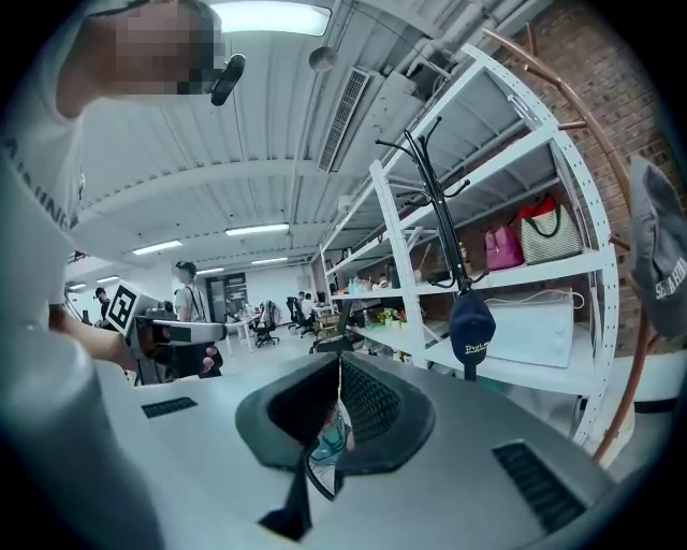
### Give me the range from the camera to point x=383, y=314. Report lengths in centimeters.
Depth: 177.5 cm.

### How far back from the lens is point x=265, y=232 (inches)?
Its depth is about 158.2 in.

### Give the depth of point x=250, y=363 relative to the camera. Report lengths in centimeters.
Estimated at 269.6 cm.

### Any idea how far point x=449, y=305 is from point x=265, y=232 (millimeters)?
Estimated: 4209 mm.

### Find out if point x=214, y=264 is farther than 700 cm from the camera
no

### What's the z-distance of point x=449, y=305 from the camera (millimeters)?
Estimated at 1383 mm.

